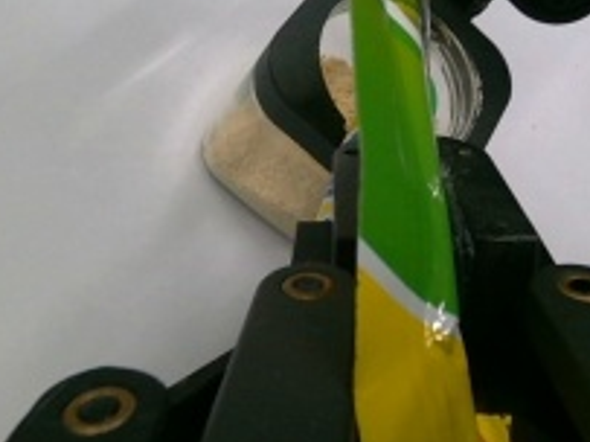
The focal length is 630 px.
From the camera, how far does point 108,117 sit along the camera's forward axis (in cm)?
23.9

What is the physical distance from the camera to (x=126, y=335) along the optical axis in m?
0.226

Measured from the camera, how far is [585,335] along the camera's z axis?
0.066 m

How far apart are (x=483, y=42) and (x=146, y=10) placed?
0.441 ft

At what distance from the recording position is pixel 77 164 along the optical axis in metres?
0.232

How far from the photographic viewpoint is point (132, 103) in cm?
24.4

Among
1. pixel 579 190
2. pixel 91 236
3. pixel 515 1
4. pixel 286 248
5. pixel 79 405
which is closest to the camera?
pixel 79 405

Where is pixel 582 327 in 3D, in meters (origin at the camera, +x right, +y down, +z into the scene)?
(0.032, 0.012, 0.068)

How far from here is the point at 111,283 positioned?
0.228 metres

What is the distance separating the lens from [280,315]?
0.240 ft

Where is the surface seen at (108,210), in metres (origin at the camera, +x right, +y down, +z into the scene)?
(-0.066, -0.004, 0.232)

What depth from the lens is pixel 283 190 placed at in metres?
0.227

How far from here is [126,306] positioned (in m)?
0.228

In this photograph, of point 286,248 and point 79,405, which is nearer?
point 79,405

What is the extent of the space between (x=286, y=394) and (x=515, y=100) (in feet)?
0.966

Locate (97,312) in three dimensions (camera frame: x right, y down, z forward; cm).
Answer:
(-6.7, 3.1, 22.4)

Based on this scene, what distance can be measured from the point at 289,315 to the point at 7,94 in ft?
0.632

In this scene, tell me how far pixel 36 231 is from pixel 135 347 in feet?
0.171

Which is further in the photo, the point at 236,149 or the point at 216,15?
the point at 216,15

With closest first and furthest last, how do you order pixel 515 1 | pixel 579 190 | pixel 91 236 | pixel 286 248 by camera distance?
pixel 515 1, pixel 91 236, pixel 286 248, pixel 579 190

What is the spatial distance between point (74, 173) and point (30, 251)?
0.031 meters

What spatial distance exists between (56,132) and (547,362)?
8.00 inches

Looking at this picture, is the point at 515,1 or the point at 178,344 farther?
the point at 178,344
